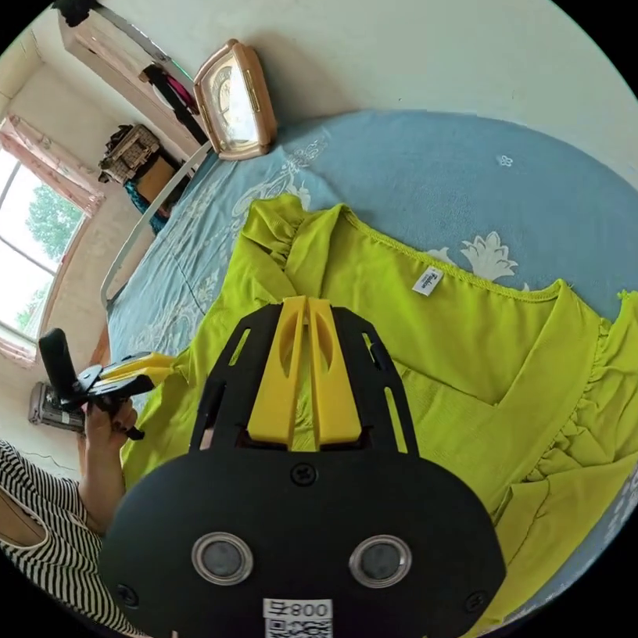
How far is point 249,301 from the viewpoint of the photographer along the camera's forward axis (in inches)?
12.08

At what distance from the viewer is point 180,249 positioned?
23.46 inches

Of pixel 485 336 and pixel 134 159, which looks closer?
pixel 485 336

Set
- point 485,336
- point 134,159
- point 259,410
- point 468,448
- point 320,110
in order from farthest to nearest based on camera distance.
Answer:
1. point 134,159
2. point 320,110
3. point 485,336
4. point 468,448
5. point 259,410

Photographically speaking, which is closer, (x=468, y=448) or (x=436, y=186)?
(x=468, y=448)

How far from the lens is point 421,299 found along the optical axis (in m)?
0.220

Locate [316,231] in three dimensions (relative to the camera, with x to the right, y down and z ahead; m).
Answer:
(-0.003, -0.127, 0.302)

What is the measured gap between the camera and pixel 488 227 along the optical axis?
0.210 m

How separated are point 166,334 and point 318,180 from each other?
49.7 cm

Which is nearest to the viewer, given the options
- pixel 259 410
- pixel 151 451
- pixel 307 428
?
pixel 259 410

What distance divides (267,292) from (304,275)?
56 millimetres

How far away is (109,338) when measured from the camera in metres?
0.695

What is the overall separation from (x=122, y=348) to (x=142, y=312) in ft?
0.550

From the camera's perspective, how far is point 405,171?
0.293m

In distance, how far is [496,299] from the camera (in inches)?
7.31

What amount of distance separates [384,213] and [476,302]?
17.8 centimetres

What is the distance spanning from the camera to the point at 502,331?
17.5 cm

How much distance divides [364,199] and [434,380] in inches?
10.90

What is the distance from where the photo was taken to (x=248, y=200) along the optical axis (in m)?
0.497

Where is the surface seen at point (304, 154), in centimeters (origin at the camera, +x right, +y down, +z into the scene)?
(-3.1, -40.7, 45.2)

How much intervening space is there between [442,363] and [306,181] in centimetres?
42.0

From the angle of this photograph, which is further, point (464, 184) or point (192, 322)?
point (192, 322)

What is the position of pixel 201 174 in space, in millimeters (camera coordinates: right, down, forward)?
(-541, -665, 790)
